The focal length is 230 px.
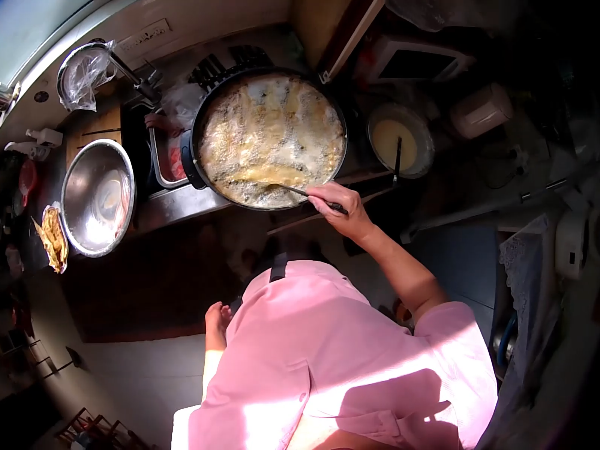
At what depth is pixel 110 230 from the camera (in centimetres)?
56.7

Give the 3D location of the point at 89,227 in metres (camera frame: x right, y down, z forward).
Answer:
(-0.700, 0.008, 0.532)

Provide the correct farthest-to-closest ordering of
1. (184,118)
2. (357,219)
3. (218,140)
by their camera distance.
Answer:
(184,118) > (218,140) > (357,219)

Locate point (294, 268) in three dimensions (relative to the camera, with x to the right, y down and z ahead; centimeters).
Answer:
(-1.2, 9.2, 48.7)

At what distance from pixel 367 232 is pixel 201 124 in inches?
18.95

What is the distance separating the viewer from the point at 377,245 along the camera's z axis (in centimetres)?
39.6

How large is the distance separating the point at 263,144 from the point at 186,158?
197mm

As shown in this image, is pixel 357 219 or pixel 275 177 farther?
pixel 275 177

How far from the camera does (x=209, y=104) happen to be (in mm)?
524

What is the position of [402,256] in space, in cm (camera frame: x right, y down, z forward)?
(18.9, 5.7, 39.1)

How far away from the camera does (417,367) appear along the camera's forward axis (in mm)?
179

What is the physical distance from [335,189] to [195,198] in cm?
42.0

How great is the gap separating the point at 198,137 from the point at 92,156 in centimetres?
47.7

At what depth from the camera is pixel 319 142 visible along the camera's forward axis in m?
0.550

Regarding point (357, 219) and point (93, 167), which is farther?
point (93, 167)

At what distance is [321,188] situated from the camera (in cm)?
40.3

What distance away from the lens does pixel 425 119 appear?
0.614m

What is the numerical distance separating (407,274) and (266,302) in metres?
0.255

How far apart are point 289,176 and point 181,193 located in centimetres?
33.0

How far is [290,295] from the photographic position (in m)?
0.365

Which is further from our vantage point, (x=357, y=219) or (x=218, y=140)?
(x=218, y=140)

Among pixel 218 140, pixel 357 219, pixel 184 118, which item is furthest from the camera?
pixel 184 118

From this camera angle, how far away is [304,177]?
0.549 meters
